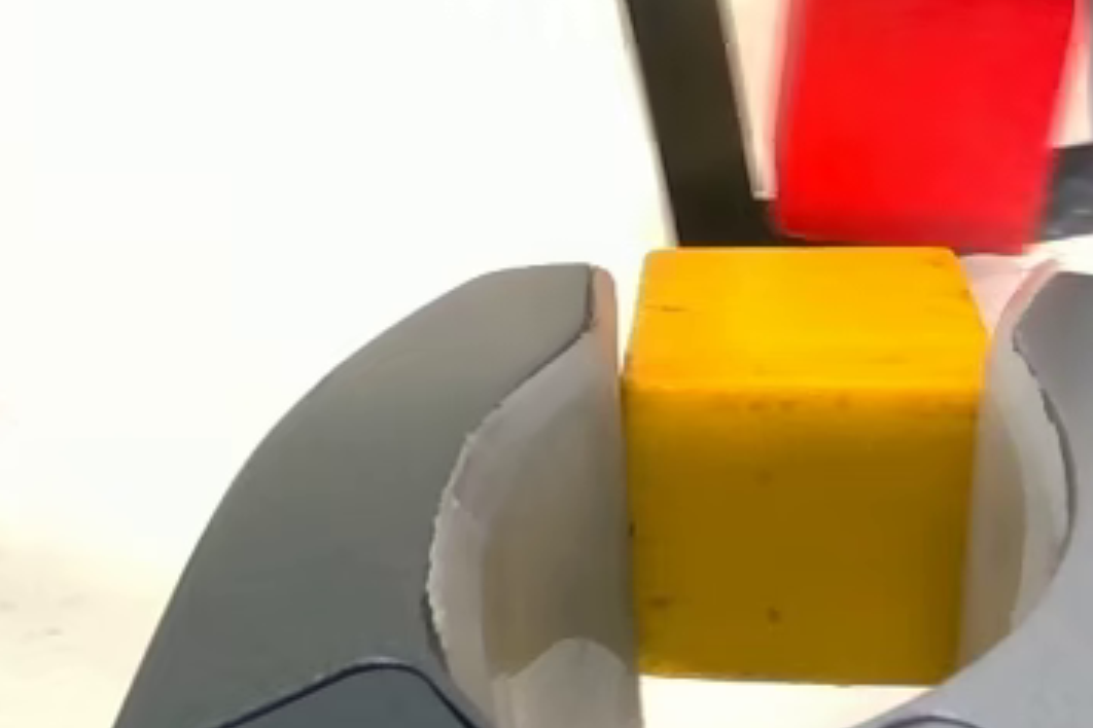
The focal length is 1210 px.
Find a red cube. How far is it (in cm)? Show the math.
Position in the image: (924, 50)
Endpoints: (779, 80), (1056, 101)
Apparent size = √((1056 − 779)² + (101 − 80)²) = 278 px
Physical size ≈ 4.0 cm
Distance = focal length × physical size ÷ apparent size = 1210 × 4.0 ÷ 278 = 17.4 cm
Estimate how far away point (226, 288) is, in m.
0.25
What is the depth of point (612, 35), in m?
0.21
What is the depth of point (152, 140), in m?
0.23
